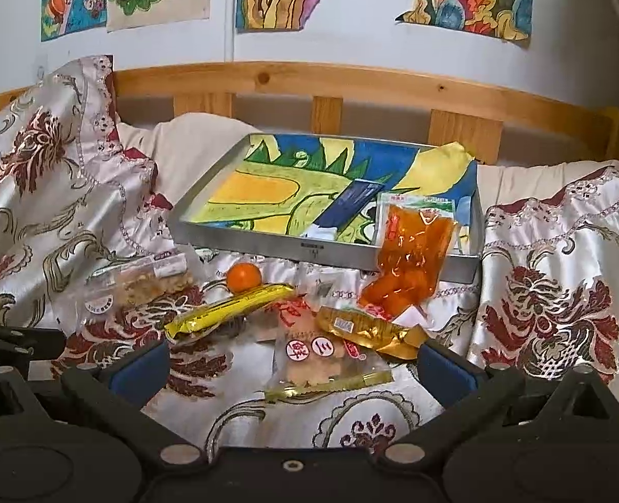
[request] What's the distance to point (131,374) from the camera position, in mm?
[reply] approximately 97 mm
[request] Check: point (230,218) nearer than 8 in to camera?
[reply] no
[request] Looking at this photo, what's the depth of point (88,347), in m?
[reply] approximately 0.277 m
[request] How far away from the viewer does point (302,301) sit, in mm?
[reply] approximately 288 mm
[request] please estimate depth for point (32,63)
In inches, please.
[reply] approximately 28.3 in
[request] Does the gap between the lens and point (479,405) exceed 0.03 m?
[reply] yes
